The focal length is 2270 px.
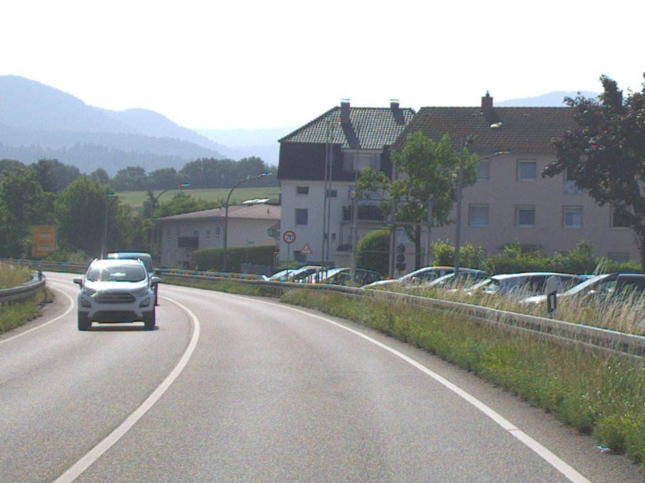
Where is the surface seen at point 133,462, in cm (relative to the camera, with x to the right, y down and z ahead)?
(-148, 172, 1780)

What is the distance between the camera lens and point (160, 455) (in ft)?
60.7

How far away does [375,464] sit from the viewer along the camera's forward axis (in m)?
17.7

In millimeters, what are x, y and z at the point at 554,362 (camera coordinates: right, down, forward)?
(2693, 1394, 26350)

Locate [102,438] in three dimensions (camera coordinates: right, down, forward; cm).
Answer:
(-195, 174, 2022)

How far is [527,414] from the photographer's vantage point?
23504mm

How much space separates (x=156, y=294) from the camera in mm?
53447

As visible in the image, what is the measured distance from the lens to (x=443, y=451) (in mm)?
18802

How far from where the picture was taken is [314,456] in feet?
60.7

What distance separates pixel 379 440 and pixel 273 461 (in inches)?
91.2

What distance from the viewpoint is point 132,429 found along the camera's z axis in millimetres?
21102

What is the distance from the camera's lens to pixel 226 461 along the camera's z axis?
58.9ft

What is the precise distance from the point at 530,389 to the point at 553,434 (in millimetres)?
5626

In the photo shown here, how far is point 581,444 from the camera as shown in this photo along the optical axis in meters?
19.5
